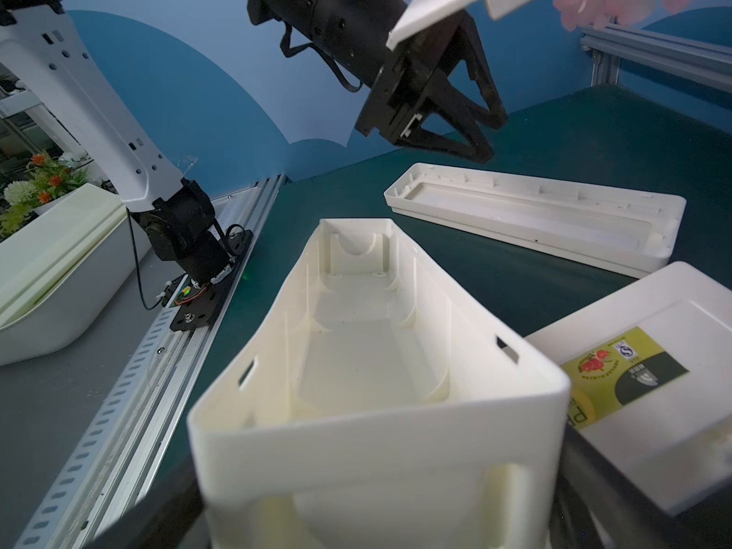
Question: From this vantage point, how far off is the surface at (704, 196)? (Unit: centimetres) Round it. Number only.
Answer: 32

Question: Which is closer to where the photo was taken from, the surface at (135, 373) or the surface at (113, 277)?
Answer: surface at (135, 373)

Question: Estimate the true distance between the surface at (113, 277) and the surface at (656, 359). (Unit: centimetres) Round it. Number only.
Answer: 83

Question: Estimate the real-world distance between the surface at (627, 370) and the surface at (83, 319). (Unit: centimetres) Round it. Number only.
Answer: 76

Question: If I'm looking through this camera, how far away is the surface at (83, 319)? (Unit: centimetres) Round it. Number only.
Answer: 57

